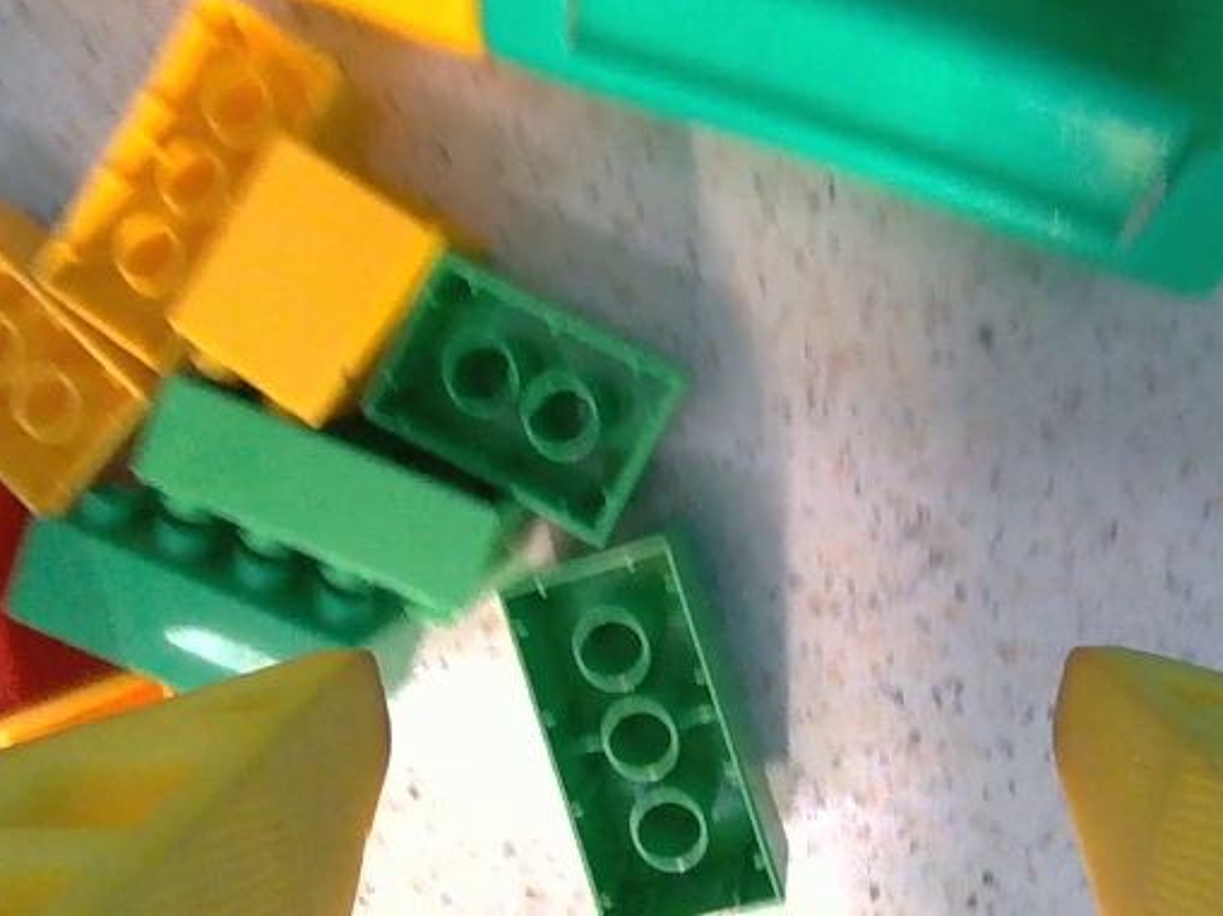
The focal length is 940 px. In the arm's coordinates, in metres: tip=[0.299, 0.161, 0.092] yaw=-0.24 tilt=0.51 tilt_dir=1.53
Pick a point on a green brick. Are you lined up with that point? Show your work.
Green brick: at (649, 741)
Spot straight below the gripper: (767, 548)
Error right in the image ≈ -0.019 m
Error up in the image ≈ -0.030 m
Image right, in the arm's axes = (cos(yaw), sin(yaw)) = (cos(-0.24), sin(-0.24)) = (0.971, -0.238)
Image up, in the arm's axes = (-sin(yaw), cos(yaw)) = (0.238, 0.971)
Move = error right · image right + error up · image up = -0.019 · (0.971, -0.238) + (-0.030) · (0.238, 0.971) = (-0.026, -0.025) m
New position = tip + move = (0.299, 0.161) + (-0.026, -0.025) = (0.273, 0.136) m
Length of the move = √((-0.026)² + (-0.025)²) = 0.036 m
Lined up (within 0.02 m)? 0.036 ≥ 0.02, so no
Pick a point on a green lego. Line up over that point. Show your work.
Green lego: at (409, 530)
Spot straight below the gripper: (767, 548)
Error right in the image ≈ -0.056 m
Error up in the image ≈ 0.008 m
Image right, in the arm's axes = (cos(yaw), sin(yaw)) = (cos(-0.24), sin(-0.24)) = (0.971, -0.238)
Image up, in the arm's axes = (-sin(yaw), cos(yaw)) = (0.238, 0.971)
Move = error right · image right + error up · image up = -0.056 · (0.971, -0.238) + 0.008 · (0.238, 0.971) = (-0.052, 0.021) m
New position = tip + move = (0.299, 0.161) + (-0.052, 0.021) = (0.247, 0.182) m
Length of the move = √((-0.052)² + 0.021²) = 0.056 m
Lined up before the move (within 0.02 m)? 0.056 ≥ 0.02, so no
